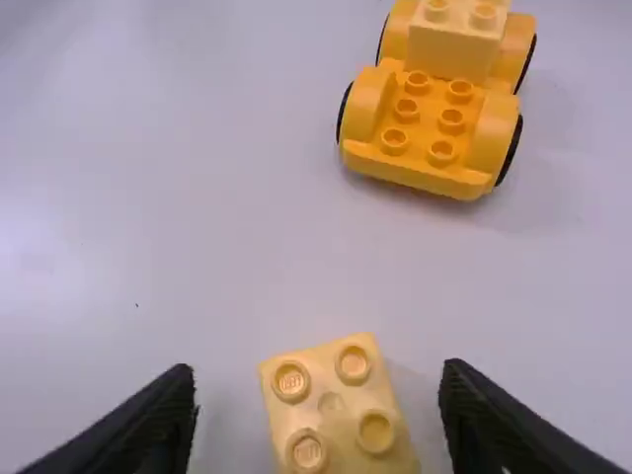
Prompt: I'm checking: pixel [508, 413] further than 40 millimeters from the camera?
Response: Yes

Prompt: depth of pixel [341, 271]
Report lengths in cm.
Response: About 13.5 centimeters

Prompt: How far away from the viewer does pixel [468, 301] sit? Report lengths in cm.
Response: About 12.7 centimeters

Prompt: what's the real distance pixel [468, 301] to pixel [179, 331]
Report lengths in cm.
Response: About 9.6 centimeters

